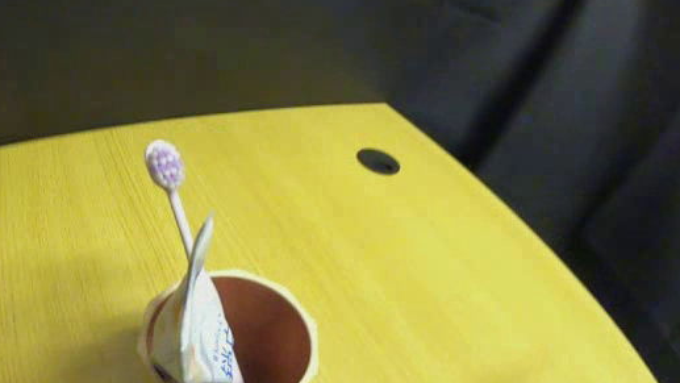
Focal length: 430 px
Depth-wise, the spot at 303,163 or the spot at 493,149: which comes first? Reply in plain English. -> The spot at 303,163.
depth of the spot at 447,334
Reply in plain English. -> It's roughly 33.8 cm from the lens.
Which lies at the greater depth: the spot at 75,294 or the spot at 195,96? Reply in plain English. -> It's the spot at 195,96.
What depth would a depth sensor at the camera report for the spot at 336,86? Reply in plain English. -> Looks like 51.9 cm.
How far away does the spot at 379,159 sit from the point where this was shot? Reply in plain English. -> I'd say 52.7 cm.
